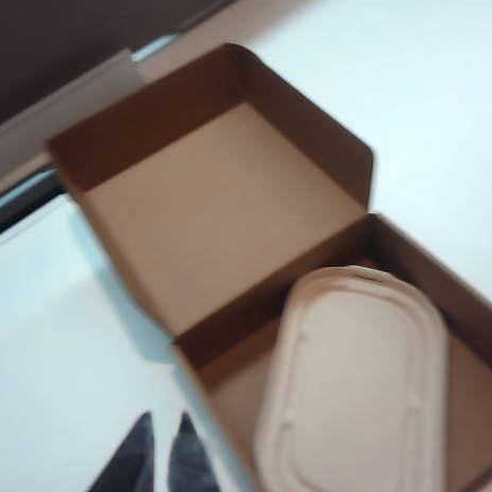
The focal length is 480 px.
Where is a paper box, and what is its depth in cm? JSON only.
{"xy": [489, 325], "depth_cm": 34.4}
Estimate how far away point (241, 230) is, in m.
0.431
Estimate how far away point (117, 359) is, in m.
0.429
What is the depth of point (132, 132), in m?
0.478
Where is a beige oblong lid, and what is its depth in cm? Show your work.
Pixel: (357, 386)
Edges: (268, 379), (448, 379)
Size in pixels = 448 - 268 = 180 px
Actual size: about 13.2 cm
Depth = focal length * actual size / size in pixels = 480 * 13.2 / 180 = 35.2 cm
